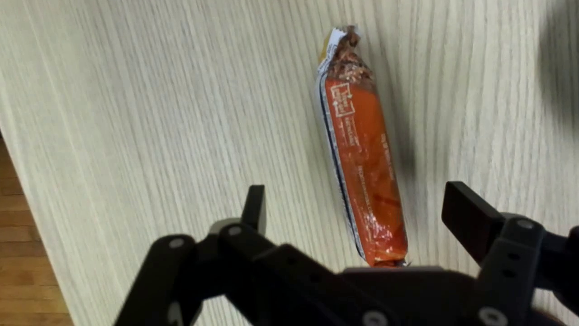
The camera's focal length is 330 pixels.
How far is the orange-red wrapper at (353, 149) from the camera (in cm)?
15.7
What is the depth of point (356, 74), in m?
0.146
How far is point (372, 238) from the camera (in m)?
0.161
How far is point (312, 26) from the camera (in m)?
0.183
